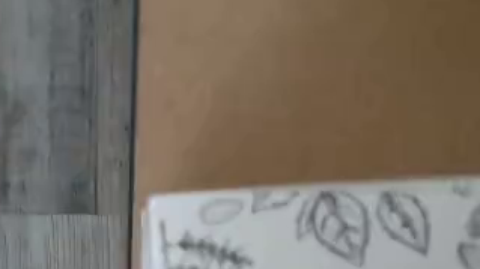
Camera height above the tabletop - 30.7 cm
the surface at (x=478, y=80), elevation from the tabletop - 0.0 cm
